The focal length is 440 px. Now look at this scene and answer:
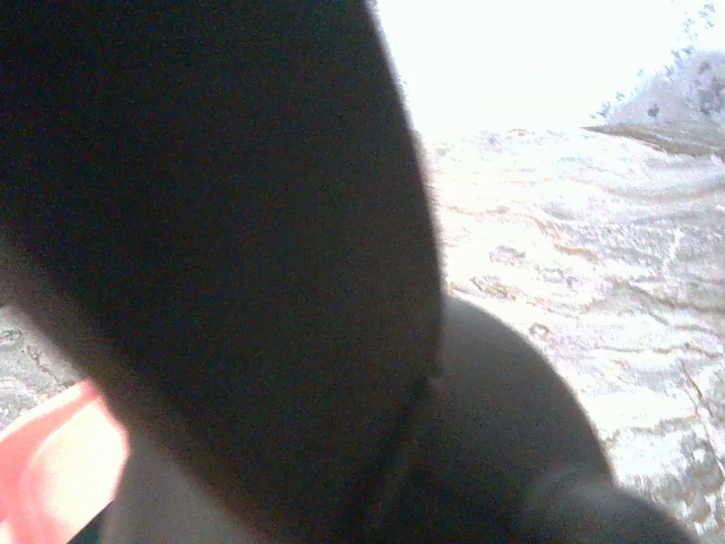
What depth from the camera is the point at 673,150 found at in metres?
0.452

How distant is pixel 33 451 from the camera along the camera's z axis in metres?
0.309

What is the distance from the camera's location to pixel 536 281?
365 millimetres

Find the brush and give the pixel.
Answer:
(227, 227)

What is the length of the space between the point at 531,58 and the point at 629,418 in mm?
346

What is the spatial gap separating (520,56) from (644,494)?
392 millimetres

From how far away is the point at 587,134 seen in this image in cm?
48.1

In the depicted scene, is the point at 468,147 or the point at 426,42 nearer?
the point at 426,42

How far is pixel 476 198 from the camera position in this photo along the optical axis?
17.02 inches

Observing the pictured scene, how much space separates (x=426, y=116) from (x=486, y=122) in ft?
0.224

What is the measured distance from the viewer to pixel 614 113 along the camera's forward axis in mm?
478

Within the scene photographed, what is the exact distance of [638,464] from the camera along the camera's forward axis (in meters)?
0.273

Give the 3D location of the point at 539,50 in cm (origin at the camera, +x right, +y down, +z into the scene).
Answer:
(17.4, -22.0, 43.4)

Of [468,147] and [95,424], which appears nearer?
[95,424]

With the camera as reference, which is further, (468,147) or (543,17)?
(468,147)

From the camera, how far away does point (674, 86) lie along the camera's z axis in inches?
17.78

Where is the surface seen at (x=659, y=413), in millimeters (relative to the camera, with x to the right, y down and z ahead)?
(196, 93, 290)

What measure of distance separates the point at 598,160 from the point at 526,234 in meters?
0.136
